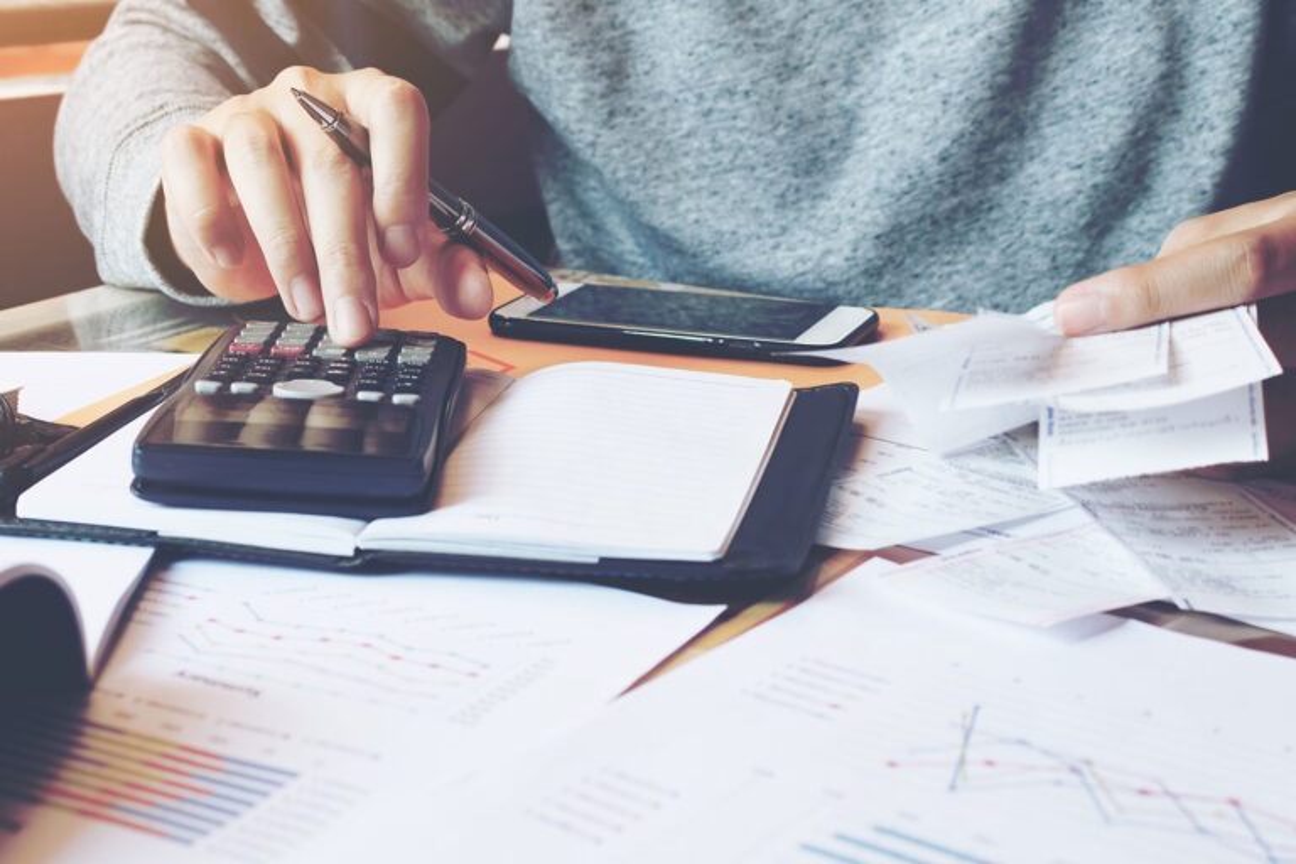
Query: Of the two, the open notebook @ (550, 485) and the smartphone @ (685, 323), which is closest to the camera?
Result: The open notebook
Query: Out of the receipt @ (1035, 574) and the pen @ (441, 206), which is closer in?
Result: The receipt
Query: Find out if the spot at pixel (1096, 343) is farther than 0.8 m from the camera
Result: No
